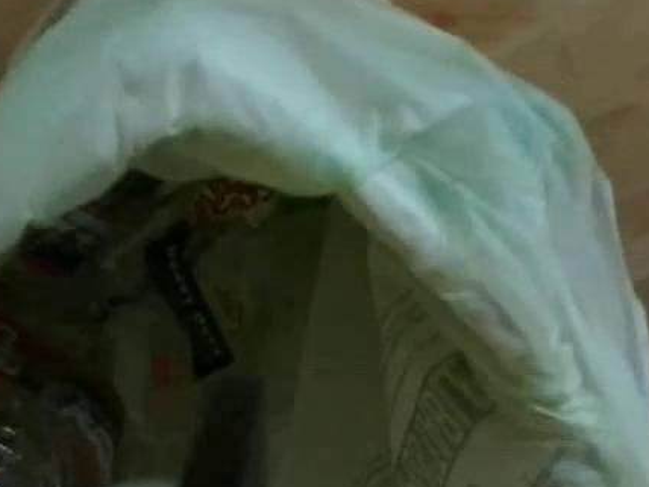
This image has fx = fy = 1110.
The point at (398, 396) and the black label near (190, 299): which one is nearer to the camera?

The point at (398, 396)

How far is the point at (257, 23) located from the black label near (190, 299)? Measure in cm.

21.3 centimetres

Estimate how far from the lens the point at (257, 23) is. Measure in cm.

22.3 centimetres

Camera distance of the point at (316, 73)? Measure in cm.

22.3 centimetres

